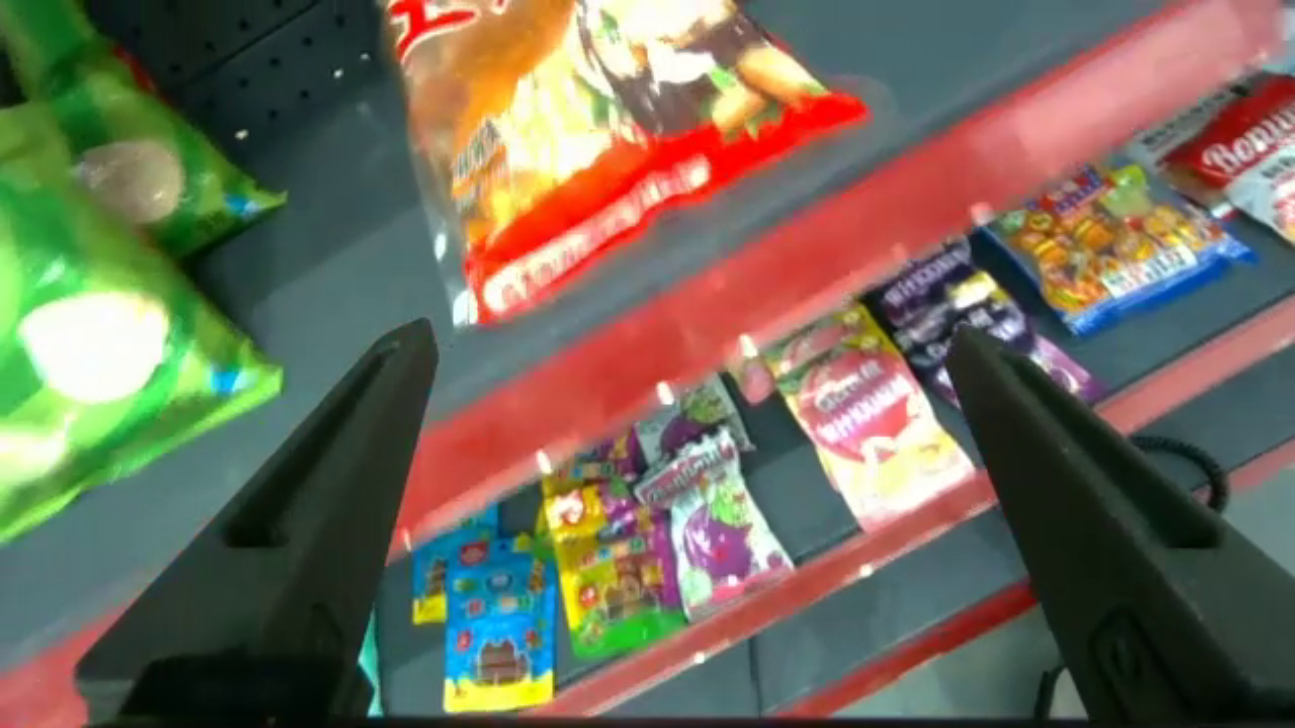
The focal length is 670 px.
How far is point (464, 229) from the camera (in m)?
0.278
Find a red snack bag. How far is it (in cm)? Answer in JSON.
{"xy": [608, 122], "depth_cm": 25.0}
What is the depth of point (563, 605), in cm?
64.2
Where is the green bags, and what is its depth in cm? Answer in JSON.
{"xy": [102, 344], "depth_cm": 29.3}
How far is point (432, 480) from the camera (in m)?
0.273
